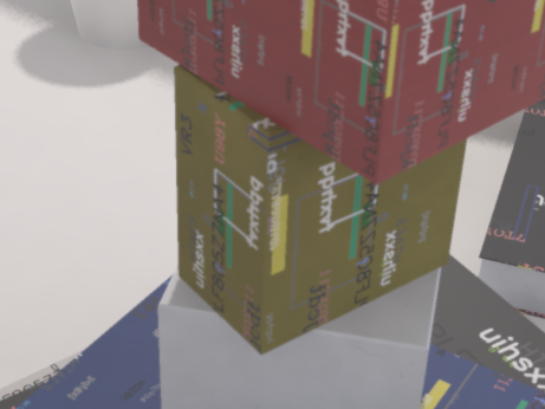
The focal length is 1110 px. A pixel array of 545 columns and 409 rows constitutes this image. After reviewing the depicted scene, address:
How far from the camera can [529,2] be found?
26.6cm

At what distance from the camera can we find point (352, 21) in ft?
0.80

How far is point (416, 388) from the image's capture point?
332 mm

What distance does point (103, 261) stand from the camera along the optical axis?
577 mm

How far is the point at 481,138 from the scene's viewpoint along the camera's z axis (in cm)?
68.8

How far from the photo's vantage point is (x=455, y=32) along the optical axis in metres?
0.25

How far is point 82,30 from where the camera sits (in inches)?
30.37

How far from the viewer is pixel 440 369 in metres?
0.41

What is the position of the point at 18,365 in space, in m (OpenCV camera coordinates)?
(-0.115, 0.073, 0.514)

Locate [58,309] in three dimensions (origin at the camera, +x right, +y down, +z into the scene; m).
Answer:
(-0.103, 0.051, 0.546)

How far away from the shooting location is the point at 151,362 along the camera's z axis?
0.41 metres

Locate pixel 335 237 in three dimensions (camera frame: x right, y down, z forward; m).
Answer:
(0.018, 0.009, 0.311)
